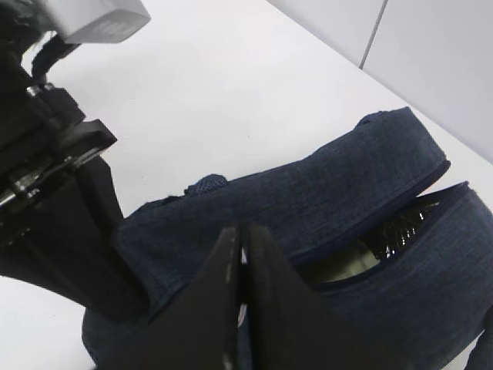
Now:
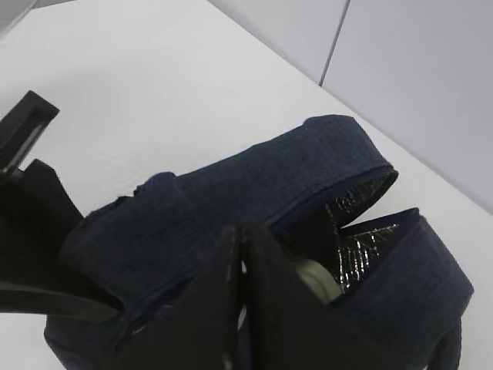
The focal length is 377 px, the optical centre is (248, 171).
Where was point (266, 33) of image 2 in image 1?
[305, 17]
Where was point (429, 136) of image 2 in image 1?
[476, 120]
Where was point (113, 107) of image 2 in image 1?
[157, 92]
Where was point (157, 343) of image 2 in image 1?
on the gripper
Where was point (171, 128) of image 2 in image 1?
[212, 112]
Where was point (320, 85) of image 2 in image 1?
[361, 68]
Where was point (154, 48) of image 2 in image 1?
[194, 34]
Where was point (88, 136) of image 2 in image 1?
[134, 119]
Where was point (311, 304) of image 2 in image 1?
on the gripper
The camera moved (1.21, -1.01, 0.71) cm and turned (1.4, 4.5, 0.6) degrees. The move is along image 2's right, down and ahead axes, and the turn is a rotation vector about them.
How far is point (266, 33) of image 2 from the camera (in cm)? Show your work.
Match in image 1: (305, 17)
Lens distortion: small
With the camera's turn undone = (305, 17) rotated by (-1.4, -4.5, -0.6) degrees = (273, 28)
Disparity in x = 273 − 266 = 7 px, too small to triangulate
Depth by eye ≈ 63.9 cm
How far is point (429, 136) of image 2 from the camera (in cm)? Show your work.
Match in image 1: (476, 120)
Lens distortion: small
With the camera's turn undone = (476, 120) rotated by (-1.4, -4.5, -0.6) degrees = (436, 129)
Disparity in x = 436 − 429 = 7 px, too small to triangulate
Depth by eye ≈ 48.0 cm
